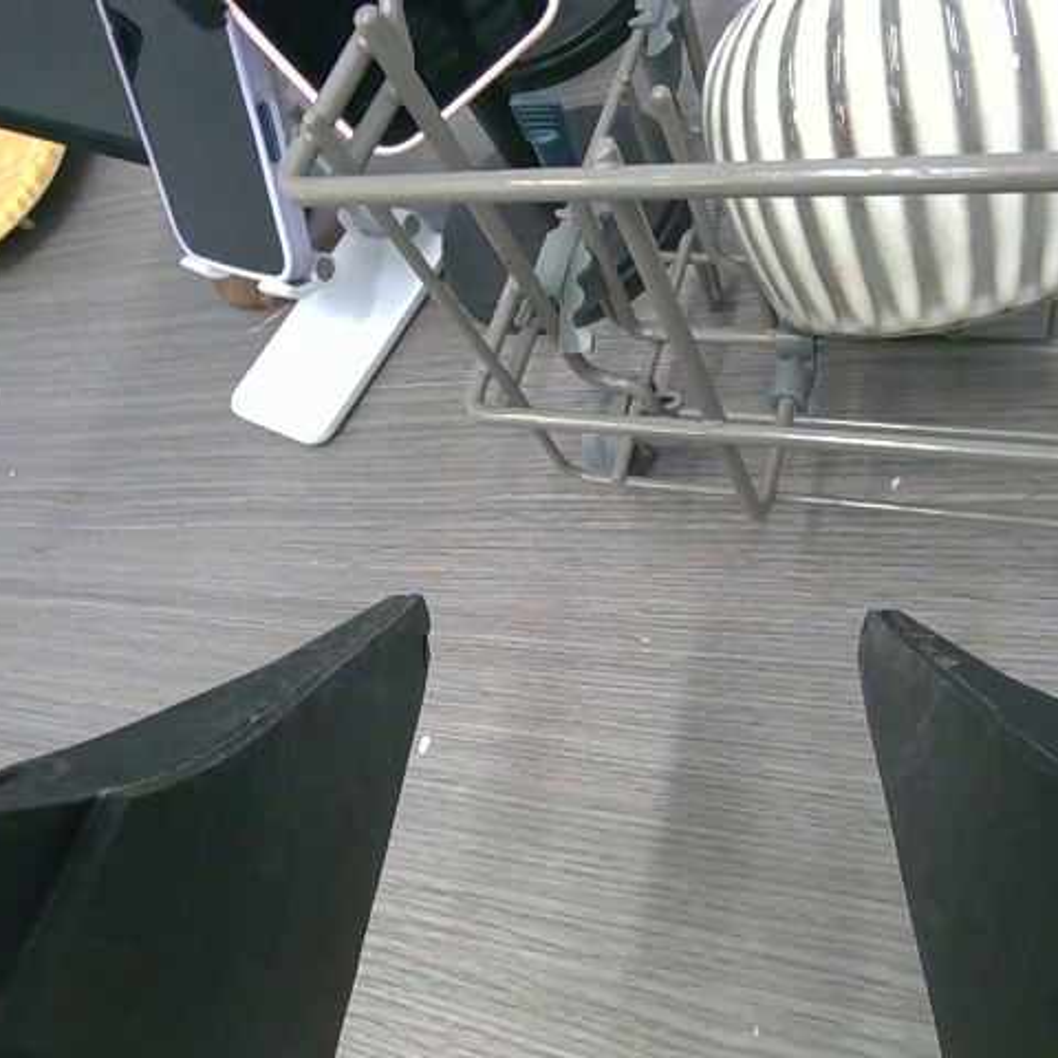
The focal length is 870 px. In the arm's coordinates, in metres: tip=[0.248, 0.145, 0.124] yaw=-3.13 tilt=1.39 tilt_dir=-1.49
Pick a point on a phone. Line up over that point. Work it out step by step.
Phone: at (199, 87)
Where the gripper would land: (788, 771)
Gap right in the picture: about -0.160 m
Gap up in the picture: about 0.216 m
Picture right, in the arm's axes = (cos(yaw), sin(yaw)) = (cos(-3.13), sin(-3.13)) = (-1.000, -0.012)
Picture up, in the arm's axes = (-sin(yaw), cos(yaw)) = (0.012, -1.000)
Move = gap right * picture right + gap up * picture up = -0.160 * (-1.000, -0.012) + 0.216 * (0.012, -1.000) = (0.163, -0.214) m
Goal = tip + move = (0.248, 0.145) + (0.163, -0.214) = (0.411, -0.069) m
Length of the move = sqrt(0.163^2 + (-0.214)^2) = 0.269 m
Lined up before the move (within 0.02 m)? 0.269 >= 0.02, so no
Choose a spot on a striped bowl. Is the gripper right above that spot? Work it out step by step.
Striped bowl: at (812, 78)
Where the gripper would land: (788, 771)
Gap right in the picture: about 0.043 m
Gap up in the picture: about 0.099 m
Picture right, in the arm's axes = (cos(yaw), sin(yaw)) = (cos(-3.13), sin(-3.13)) = (-1.000, -0.012)
Picture up, in the arm's axes = (-sin(yaw), cos(yaw)) = (0.012, -1.000)
Move = gap right * picture right + gap up * picture up = 0.043 * (-1.000, -0.012) + 0.099 * (0.012, -1.000) = (-0.042, -0.100) m
Goal = tip + move = (0.248, 0.145) + (-0.042, -0.100) = (0.206, 0.045) m
Length of the move = sqrt((-0.042)^2 + (-0.100)^2) = 0.108 m
Lined up (within 0.02 m)? 0.108 >= 0.02, so no
